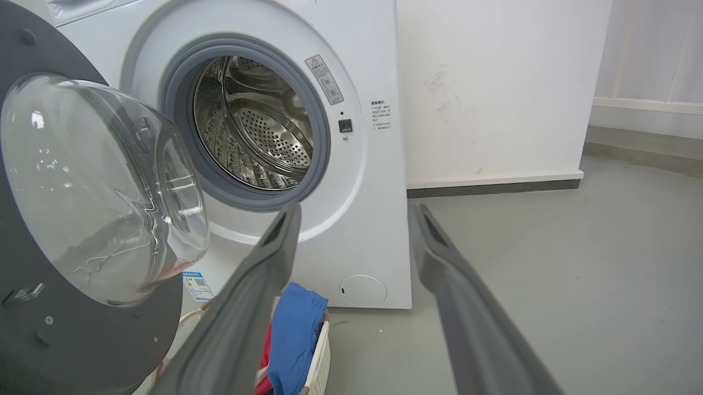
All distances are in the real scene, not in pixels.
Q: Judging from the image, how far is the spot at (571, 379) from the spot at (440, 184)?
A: 0.740 m
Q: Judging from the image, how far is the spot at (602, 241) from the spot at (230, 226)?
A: 1.042 m
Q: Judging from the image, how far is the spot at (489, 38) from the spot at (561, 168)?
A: 0.558 m
